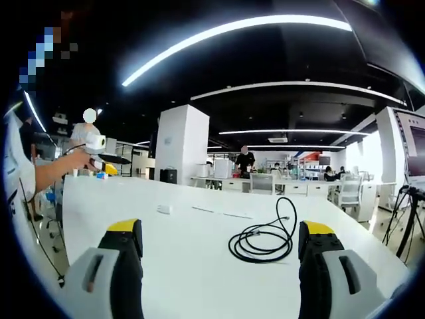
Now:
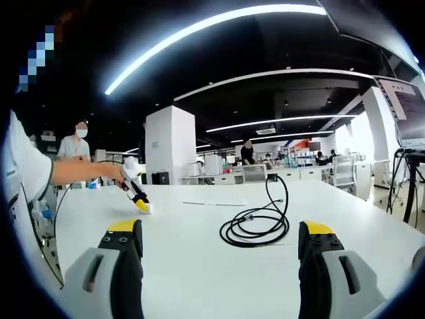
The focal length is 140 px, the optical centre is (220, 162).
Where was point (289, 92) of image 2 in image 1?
[306, 103]
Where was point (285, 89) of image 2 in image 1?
[301, 100]
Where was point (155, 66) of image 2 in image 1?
[174, 63]
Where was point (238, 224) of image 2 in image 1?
[246, 238]
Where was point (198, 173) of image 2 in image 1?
[207, 175]
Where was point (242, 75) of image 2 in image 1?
[260, 82]
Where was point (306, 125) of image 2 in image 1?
[318, 138]
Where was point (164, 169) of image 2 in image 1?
[173, 166]
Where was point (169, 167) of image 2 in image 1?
[178, 164]
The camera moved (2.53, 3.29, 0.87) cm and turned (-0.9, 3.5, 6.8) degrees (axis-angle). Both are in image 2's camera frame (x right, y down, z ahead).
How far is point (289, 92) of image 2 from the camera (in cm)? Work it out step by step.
In image 1: (306, 103)
Lens distortion: too large to triangulate
Depth by eye ≈ 308.4 cm
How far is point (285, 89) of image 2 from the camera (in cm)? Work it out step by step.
In image 1: (301, 100)
Lens distortion: too large to triangulate
Depth by eye ≈ 300.0 cm
